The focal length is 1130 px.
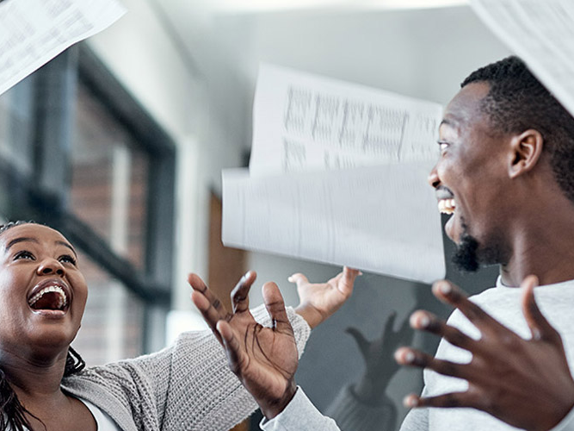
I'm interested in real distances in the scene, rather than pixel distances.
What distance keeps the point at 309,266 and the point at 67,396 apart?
0.43 meters

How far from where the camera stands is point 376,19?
2193 mm

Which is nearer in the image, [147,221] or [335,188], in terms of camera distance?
[335,188]

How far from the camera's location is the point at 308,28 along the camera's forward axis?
2.50 meters

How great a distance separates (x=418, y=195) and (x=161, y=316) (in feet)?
10.9

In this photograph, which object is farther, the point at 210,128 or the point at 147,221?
the point at 147,221

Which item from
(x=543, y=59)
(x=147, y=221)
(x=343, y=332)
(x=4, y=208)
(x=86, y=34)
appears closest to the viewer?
(x=543, y=59)

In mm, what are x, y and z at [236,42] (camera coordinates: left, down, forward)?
(135, -456, 2974)

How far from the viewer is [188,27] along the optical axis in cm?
354

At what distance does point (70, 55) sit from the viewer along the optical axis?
397 centimetres

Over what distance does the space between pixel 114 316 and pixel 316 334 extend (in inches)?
113

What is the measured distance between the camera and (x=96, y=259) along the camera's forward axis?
4.25m

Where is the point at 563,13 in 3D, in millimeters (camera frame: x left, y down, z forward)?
(-269, -197, 1116)

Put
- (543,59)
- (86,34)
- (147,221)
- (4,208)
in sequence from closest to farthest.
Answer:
(543,59)
(86,34)
(4,208)
(147,221)

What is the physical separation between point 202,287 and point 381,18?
116cm

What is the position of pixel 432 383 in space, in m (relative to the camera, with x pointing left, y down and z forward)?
(-0.16, 0.19, 1.27)

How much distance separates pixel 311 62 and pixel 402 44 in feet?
1.45

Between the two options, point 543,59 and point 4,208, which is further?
point 4,208

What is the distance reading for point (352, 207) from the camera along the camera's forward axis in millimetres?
1331

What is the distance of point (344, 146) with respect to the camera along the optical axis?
1.33 metres

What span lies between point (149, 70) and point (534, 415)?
3.44 metres

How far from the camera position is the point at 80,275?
1.45 meters

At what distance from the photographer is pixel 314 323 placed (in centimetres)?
157
